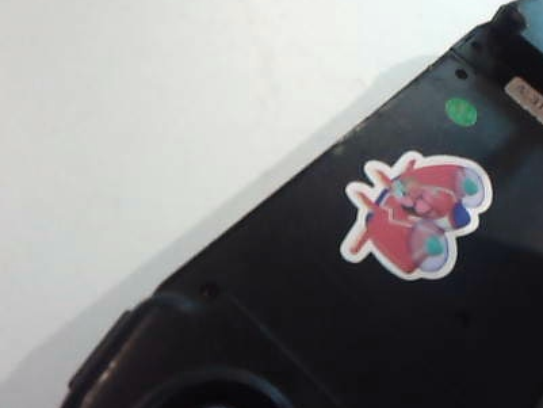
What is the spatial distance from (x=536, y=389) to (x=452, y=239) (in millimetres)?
41

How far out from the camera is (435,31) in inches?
8.83

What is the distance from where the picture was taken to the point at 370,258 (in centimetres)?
14.7

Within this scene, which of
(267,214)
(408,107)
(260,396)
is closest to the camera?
(260,396)

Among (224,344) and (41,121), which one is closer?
(224,344)

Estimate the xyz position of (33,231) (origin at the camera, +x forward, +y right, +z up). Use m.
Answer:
(0.155, -0.056, -0.006)

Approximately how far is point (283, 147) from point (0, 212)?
76mm

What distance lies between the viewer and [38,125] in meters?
0.165

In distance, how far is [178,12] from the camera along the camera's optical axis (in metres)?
0.191

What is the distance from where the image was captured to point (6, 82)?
0.547 ft

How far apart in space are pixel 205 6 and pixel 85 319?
0.334ft

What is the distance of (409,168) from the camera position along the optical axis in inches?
6.38

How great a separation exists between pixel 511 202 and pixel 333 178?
5.1cm

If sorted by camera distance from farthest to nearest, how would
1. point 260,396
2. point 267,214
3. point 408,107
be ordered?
point 408,107, point 267,214, point 260,396

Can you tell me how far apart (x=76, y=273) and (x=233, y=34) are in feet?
0.288

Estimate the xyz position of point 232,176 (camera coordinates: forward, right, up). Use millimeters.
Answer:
(176, -11, 8)

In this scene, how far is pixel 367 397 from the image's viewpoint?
12.9cm

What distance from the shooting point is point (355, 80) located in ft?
0.666

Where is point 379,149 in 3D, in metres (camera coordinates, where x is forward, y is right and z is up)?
(0.163, 0.029, 0.015)

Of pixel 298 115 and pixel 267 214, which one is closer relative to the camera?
pixel 267 214

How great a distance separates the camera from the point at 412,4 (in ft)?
0.742

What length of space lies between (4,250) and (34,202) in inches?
0.52

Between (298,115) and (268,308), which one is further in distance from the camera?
(298,115)
